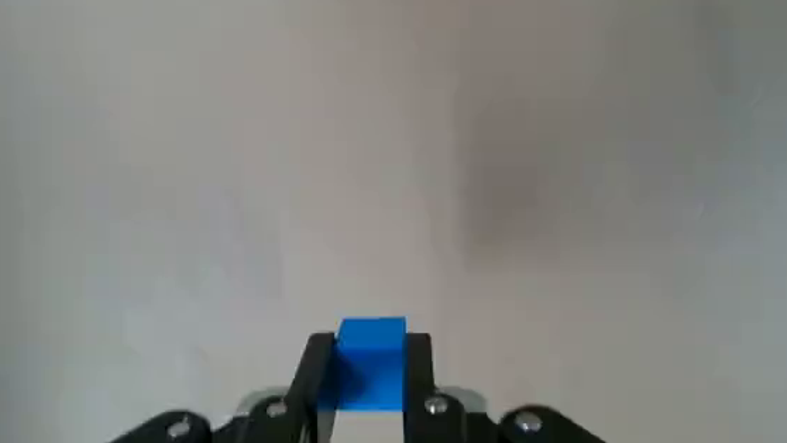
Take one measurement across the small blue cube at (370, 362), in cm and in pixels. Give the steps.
Real size ~ 2.4 cm
Opposite edges: (370, 318), (370, 411)
Size in the image = 411 - 318 = 93 px
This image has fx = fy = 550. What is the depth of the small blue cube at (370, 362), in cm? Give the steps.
Distance from the camera = focal length * real size / size in the image = 550 * 2.4 / 93 = 14.2 cm
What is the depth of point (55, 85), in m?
0.26
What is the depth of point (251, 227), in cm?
25.1
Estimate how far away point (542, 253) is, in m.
0.25
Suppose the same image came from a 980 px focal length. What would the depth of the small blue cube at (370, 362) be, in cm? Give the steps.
Distance from the camera = focal length * real size / size in the image = 980 * 2.4 / 93 = 25.3 cm
